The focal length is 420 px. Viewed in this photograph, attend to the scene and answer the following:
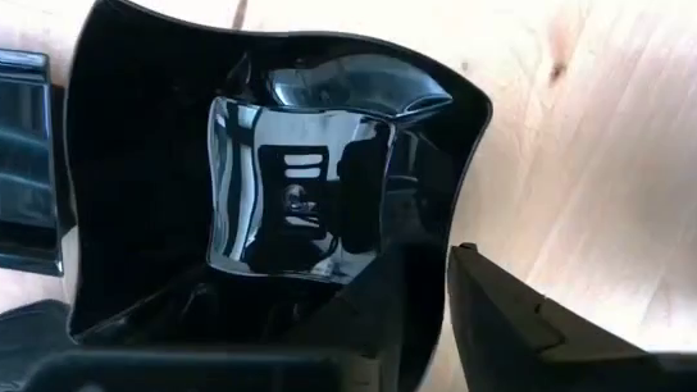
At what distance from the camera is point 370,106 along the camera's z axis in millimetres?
99

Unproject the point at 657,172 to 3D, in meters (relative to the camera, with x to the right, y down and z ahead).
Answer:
(0.089, -0.007, 0.113)

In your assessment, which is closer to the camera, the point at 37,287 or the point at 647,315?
the point at 647,315

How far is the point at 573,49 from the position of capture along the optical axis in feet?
0.355

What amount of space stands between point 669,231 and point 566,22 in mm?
68

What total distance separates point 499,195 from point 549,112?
0.027m

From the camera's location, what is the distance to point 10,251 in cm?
13.5

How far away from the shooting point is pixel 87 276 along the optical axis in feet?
0.352

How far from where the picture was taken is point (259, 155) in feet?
0.354

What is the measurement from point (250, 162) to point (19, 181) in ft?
0.252

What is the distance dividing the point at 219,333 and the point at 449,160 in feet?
0.245

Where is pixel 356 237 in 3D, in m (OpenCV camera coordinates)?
(0.002, 0.011, 0.110)

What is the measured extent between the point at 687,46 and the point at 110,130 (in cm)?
15.0

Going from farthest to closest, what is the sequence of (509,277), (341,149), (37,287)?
(37,287)
(341,149)
(509,277)

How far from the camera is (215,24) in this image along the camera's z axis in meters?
0.118

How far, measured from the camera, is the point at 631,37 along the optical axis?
10.6 cm

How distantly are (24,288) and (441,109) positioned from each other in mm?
148

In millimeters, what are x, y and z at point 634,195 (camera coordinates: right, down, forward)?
(83, 0, 115)

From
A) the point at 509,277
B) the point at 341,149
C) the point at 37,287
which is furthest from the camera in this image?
the point at 37,287

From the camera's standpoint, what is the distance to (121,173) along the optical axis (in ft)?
0.346

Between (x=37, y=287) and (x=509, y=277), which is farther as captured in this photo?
(x=37, y=287)

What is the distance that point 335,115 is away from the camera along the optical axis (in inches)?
4.00

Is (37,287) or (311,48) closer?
(311,48)
